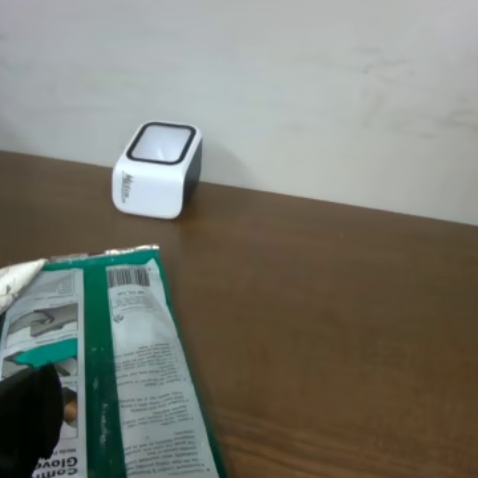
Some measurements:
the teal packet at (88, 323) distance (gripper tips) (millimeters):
283
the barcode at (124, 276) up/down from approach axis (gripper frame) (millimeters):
down by 128
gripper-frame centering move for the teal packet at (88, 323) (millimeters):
left by 139, down by 131
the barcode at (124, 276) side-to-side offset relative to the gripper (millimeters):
left by 131
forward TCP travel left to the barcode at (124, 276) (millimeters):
275
